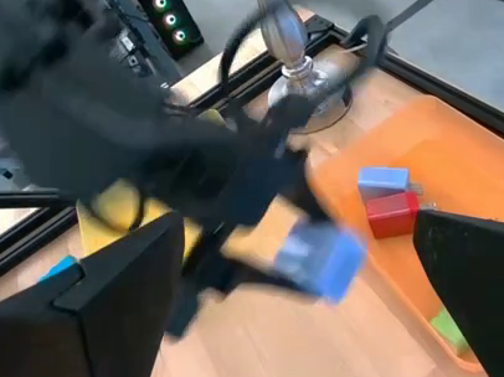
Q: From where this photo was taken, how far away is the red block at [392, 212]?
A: Close to 16.9 inches.
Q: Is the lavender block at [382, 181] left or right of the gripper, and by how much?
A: That's 4.8 inches right.
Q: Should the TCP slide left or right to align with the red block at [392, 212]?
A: Easy: right.
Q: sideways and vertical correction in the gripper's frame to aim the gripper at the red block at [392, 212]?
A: You'd move 4.9 inches right and 5.8 inches down.
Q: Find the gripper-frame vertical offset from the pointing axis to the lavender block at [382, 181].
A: Move the gripper 5.0 inches down.
